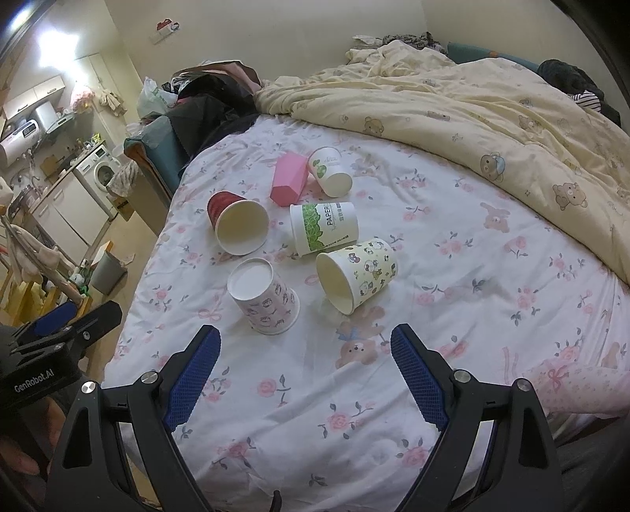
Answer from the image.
1. Assuming identical actual sizes, which would cover fewer pixels: the pink faceted cup seen at (x=288, y=180) or the yellow cartoon cup seen at (x=356, y=276)?
The pink faceted cup.
2. With a dark bar growing down from the image's top, would the yellow cartoon cup seen at (x=356, y=276) stay uncovered longer than the pink faceted cup seen at (x=288, y=180)?
Yes.
